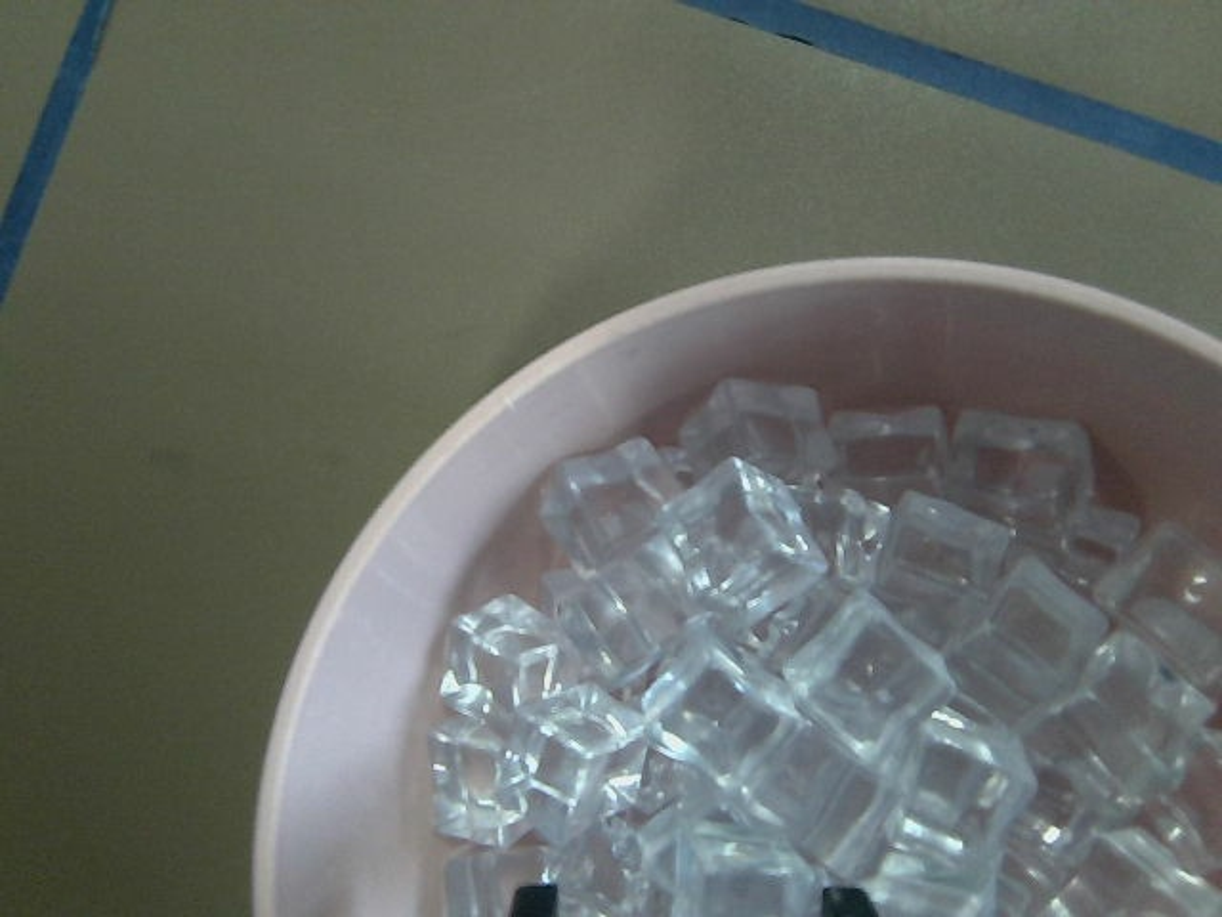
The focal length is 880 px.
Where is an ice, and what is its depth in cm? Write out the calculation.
Location: (867, 679)
Endpoints: (818, 634), (917, 727)
Size in the image = sqrt((917 - 818)**2 + (727 - 634)**2) = 136 px
Actual size ~ 2.6 cm
Distance from the camera = focal length * actual size / size in the image = 880 * 2.6 / 136 = 16.8 cm
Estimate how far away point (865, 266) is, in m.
0.137
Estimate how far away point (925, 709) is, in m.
0.174
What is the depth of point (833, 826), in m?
0.172
